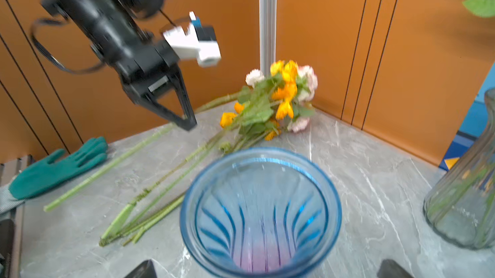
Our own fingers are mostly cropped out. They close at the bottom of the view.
How far is the vase located at x=238, y=195 from where the picture was taken?
(A) 11 centimetres (B) 18 centimetres
=> (B) 18 centimetres
The vase located at x=238, y=195: left or right of the hand?
(A) right (B) left
=> (B) left
